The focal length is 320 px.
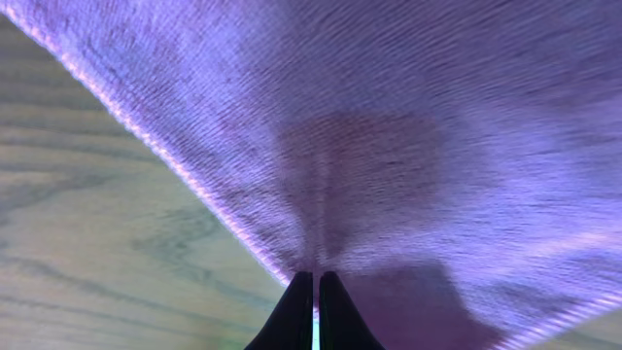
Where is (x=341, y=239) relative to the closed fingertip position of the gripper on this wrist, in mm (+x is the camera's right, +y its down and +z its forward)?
(10, -12, 9)

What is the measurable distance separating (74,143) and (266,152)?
63 mm

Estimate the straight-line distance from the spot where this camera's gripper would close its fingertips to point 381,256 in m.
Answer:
0.03

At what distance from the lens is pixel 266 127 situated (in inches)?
3.53

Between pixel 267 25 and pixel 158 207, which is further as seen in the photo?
pixel 158 207

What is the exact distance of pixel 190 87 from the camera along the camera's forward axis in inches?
3.43

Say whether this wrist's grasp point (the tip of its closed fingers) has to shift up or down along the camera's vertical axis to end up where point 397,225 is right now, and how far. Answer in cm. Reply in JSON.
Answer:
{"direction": "up", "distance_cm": 1.8}

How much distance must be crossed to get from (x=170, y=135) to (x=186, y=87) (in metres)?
0.02

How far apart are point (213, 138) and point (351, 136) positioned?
41 millimetres

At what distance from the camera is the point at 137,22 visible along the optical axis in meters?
0.08

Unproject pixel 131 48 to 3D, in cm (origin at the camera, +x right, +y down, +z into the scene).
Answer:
(-4.9, -3.4, 8.4)

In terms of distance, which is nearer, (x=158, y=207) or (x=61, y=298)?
(x=158, y=207)

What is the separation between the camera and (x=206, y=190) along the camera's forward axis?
0.339 feet

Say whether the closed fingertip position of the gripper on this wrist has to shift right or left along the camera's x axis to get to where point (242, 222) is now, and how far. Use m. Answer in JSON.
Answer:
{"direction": "left", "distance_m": 0.023}

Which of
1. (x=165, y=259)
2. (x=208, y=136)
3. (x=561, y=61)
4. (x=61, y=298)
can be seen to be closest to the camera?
(x=561, y=61)

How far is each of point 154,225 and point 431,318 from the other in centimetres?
10.7

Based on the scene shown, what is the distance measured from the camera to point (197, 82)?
86mm

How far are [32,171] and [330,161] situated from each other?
0.343 feet

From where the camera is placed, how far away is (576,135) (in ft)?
0.26

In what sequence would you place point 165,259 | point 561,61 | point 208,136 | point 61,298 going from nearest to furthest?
point 561,61
point 208,136
point 165,259
point 61,298

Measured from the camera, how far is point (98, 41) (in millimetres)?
84

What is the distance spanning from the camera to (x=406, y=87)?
0.259ft

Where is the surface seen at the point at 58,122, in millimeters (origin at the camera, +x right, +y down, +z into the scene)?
(-79, -16, 97)

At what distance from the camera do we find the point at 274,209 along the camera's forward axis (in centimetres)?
10.3

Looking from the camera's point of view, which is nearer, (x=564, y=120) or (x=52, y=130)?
(x=564, y=120)

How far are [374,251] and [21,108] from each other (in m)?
0.12

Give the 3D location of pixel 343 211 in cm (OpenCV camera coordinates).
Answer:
(0.9, 1.1, 10.0)
